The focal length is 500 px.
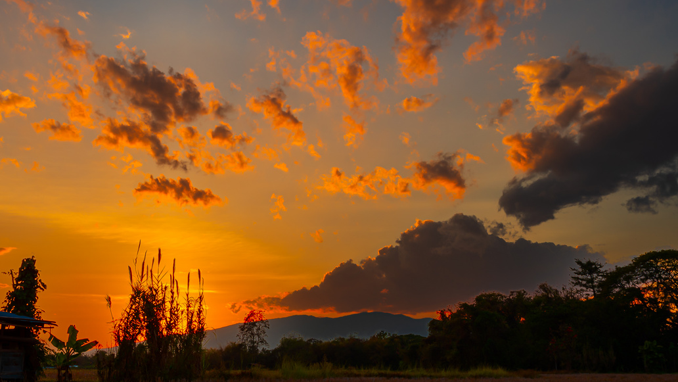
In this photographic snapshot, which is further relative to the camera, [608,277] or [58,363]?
[608,277]

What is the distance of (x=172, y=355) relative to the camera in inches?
471

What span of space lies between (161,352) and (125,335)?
1.00 metres

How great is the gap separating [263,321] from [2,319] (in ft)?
38.9

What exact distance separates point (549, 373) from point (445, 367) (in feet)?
22.3

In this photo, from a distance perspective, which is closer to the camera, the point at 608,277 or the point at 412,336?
the point at 412,336

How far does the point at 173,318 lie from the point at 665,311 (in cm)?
4789

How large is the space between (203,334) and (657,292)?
170ft

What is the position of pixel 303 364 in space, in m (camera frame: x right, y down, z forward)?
(-2.00, 7.57, 22.94)

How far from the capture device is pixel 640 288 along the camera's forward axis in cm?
5378

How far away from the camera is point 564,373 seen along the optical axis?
32001 millimetres

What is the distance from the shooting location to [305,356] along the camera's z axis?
115 ft

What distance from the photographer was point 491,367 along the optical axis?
113 ft

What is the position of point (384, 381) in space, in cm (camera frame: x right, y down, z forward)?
(97, 542, 1565)

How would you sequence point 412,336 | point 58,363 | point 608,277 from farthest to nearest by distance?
point 608,277 > point 412,336 > point 58,363

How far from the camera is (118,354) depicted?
11247 mm

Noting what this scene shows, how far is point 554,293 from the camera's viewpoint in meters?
52.5

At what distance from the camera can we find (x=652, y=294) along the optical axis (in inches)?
2101

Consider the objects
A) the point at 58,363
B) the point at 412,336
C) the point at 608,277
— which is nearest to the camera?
the point at 58,363

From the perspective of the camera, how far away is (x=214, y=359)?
22370 mm

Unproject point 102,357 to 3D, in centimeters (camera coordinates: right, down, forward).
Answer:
(-572, 398, 1124)

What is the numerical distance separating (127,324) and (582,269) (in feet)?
176
